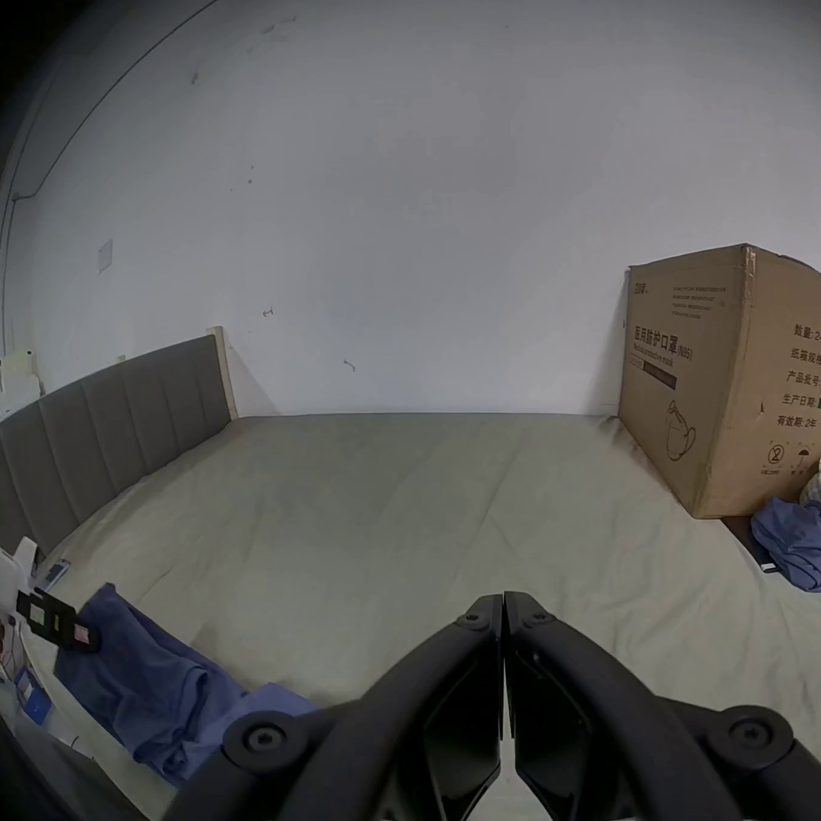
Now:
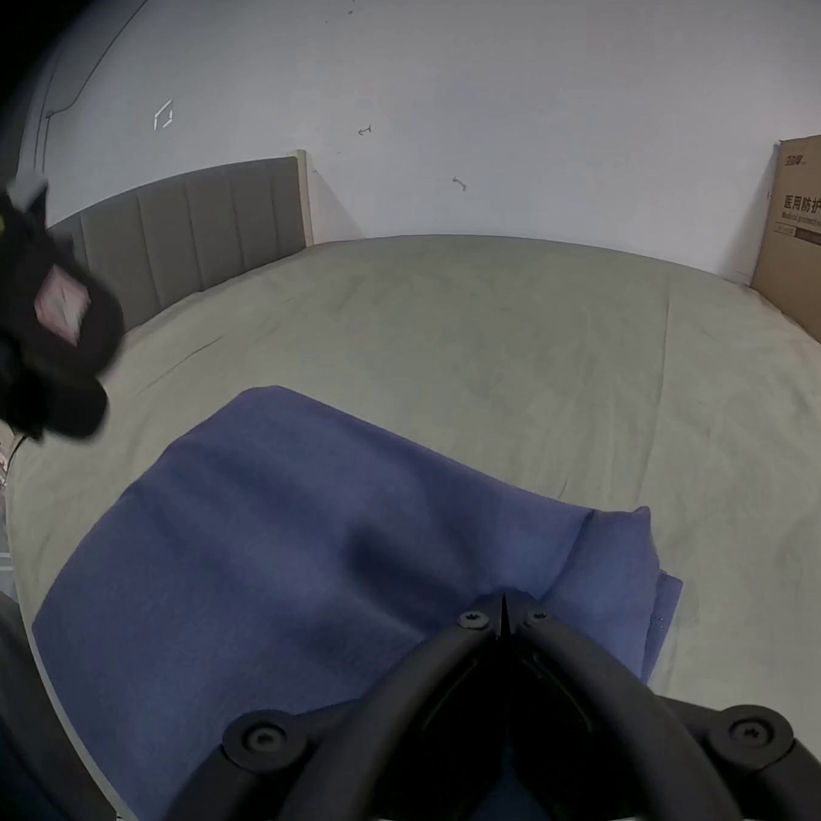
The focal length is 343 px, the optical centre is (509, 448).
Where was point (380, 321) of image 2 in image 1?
[272, 571]
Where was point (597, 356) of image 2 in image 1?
[397, 602]
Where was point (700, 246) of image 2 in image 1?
[565, 389]
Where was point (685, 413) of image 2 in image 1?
hidden
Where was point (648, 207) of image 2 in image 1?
[511, 365]
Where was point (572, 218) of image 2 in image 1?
[447, 388]
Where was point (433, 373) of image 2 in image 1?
[298, 629]
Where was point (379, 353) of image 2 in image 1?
[271, 608]
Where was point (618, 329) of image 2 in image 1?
[425, 565]
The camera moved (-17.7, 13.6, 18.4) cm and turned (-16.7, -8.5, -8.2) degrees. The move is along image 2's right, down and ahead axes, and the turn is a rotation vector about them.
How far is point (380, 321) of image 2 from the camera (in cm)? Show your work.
In image 1: (272, 571)
Lens distortion: too large to triangulate
Estimated depth ≈ 32.5 cm
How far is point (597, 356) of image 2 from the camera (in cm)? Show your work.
In image 1: (397, 602)
Lens distortion: too large to triangulate
Estimated depth ≈ 28.3 cm
